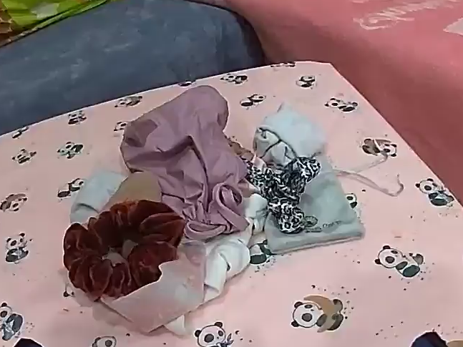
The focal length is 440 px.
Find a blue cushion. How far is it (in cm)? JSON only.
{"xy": [130, 46], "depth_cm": 74.2}
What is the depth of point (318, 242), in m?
0.332
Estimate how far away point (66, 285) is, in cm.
33.8
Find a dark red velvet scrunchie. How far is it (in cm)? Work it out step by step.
Pixel: (146, 230)
Opposite edges: (69, 273), (184, 220)
Size in the image = √((184 − 69)² + (273 − 220)²) = 127 px
True size ≈ 8.8 cm
Depth = focal length × true size ÷ size in the image = 440 × 8.8 ÷ 127 = 30.5 cm
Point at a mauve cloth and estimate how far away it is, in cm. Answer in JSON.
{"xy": [177, 142], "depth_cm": 34.2}
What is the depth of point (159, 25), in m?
0.790
